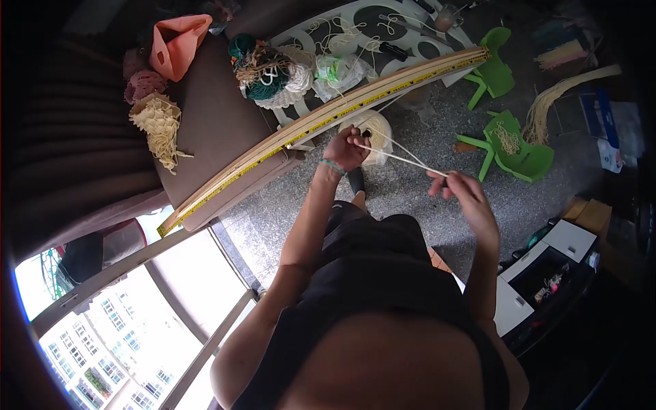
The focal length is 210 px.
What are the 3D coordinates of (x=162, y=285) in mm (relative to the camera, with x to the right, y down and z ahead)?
(-1622, 775, 1435)

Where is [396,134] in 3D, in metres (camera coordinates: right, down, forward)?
(0.374, -0.396, 1.091)

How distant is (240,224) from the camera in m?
1.293

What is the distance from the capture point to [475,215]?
24.0cm

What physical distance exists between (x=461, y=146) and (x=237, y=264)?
5.456ft

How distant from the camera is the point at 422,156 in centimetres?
110.9

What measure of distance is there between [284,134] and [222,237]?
97.0 cm

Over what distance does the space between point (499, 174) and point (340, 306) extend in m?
1.423

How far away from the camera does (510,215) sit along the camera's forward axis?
1104mm

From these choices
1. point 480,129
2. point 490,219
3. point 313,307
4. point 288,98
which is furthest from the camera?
point 480,129

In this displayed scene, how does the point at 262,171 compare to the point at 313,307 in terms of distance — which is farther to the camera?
the point at 262,171

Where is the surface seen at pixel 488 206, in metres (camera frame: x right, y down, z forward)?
(0.229, 0.001, 0.241)

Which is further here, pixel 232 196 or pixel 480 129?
pixel 480 129

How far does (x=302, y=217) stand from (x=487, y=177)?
130.2 centimetres

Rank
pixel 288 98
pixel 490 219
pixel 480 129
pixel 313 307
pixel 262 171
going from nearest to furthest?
pixel 313 307 < pixel 490 219 < pixel 288 98 < pixel 262 171 < pixel 480 129

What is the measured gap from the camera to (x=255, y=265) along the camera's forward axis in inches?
52.11

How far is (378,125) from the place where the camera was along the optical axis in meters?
0.954

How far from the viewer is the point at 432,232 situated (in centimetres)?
119.2

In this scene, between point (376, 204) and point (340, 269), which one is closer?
point (340, 269)

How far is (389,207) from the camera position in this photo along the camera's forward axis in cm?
119.0

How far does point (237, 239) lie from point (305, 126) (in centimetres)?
96.1

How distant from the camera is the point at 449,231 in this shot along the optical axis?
1181 millimetres

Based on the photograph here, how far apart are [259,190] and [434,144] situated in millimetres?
1084
